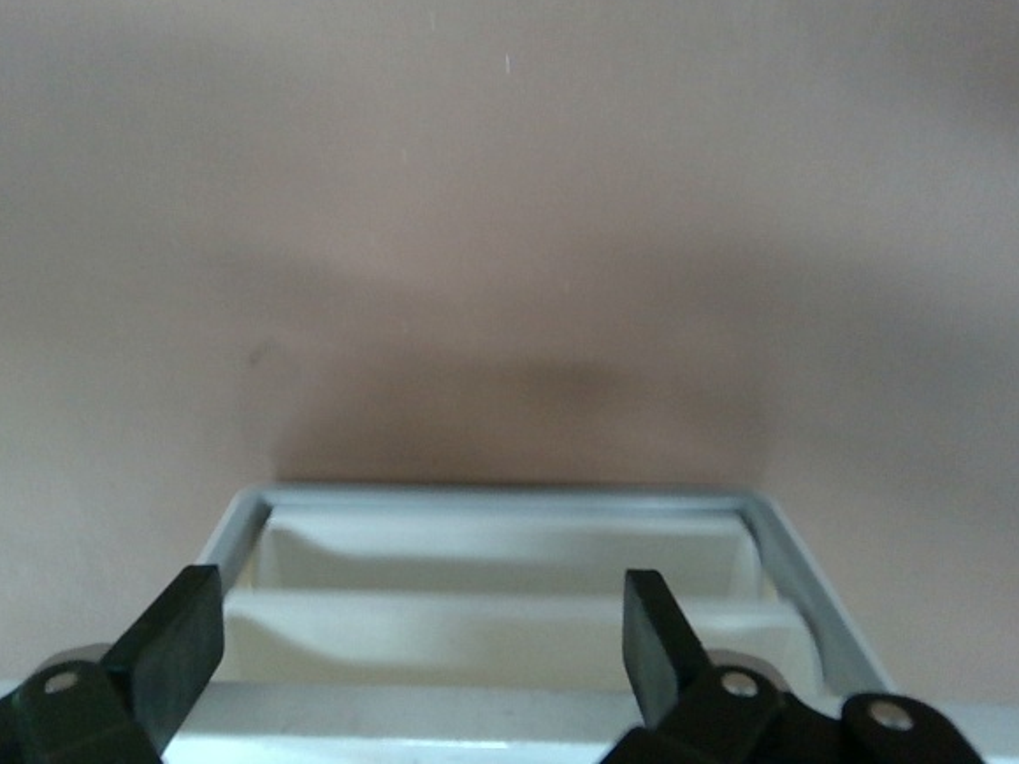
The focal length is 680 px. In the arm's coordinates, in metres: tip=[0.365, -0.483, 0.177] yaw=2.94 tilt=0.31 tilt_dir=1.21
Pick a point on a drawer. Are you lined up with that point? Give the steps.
Drawer: at (496, 615)
Going straight down, the gripper lands at: (462, 331)
Offset right in the picture ~ 0.017 m
Offset up in the picture ~ -0.100 m
Picture right, in the arm's axes = (cos(yaw), sin(yaw)) = (cos(2.94), sin(2.94)) = (-0.980, 0.200)
Picture up, in the arm's axes = (-sin(yaw), cos(yaw)) = (-0.200, -0.980)
Move = offset right * picture right + offset up * picture up = 0.017 * (-0.980, 0.200) + (-0.100) * (-0.200, -0.980) = (0.003, 0.101) m
New position = tip + move = (0.365, -0.483) + (0.003, 0.101) = (0.368, -0.382) m
Length of the move = sqrt(0.003**2 + 0.101**2) = 0.101 m
Lined up (within 0.02 m)? 0.101 >= 0.02, so no
